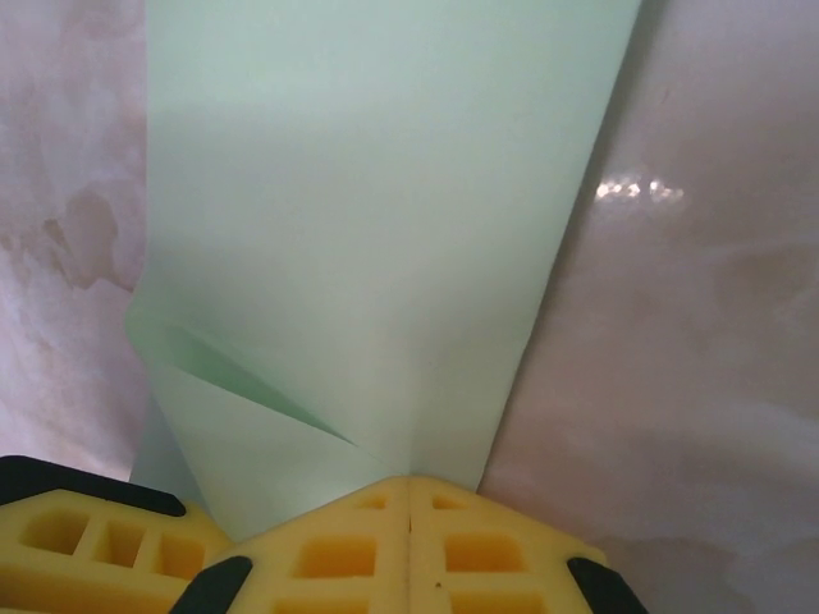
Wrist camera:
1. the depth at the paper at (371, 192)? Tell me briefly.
The paper at (371, 192) appears at a camera distance of 3.2 inches.
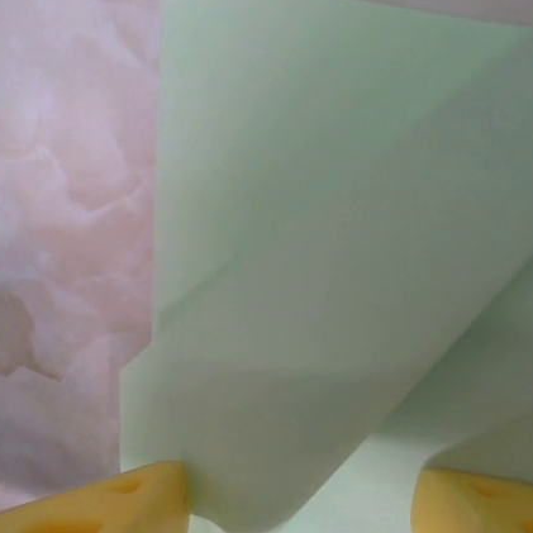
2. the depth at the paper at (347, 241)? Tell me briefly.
The paper at (347, 241) appears at a camera distance of 3.2 inches.
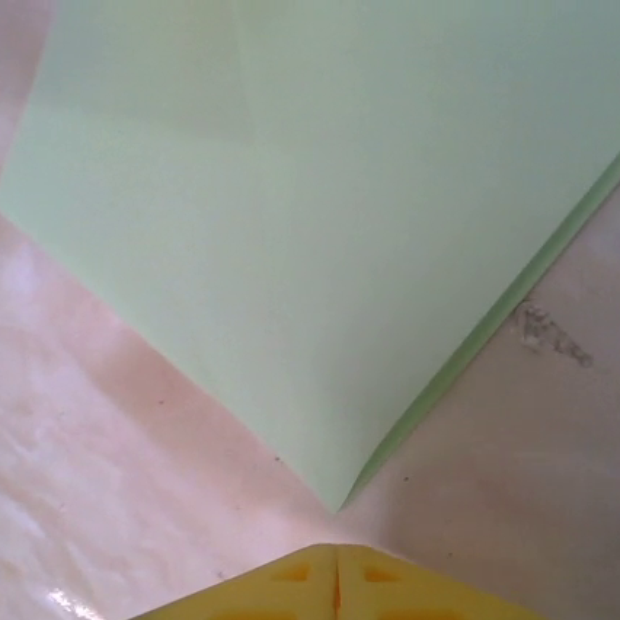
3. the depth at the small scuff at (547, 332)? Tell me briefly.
The small scuff at (547, 332) appears at a camera distance of 3.1 inches.
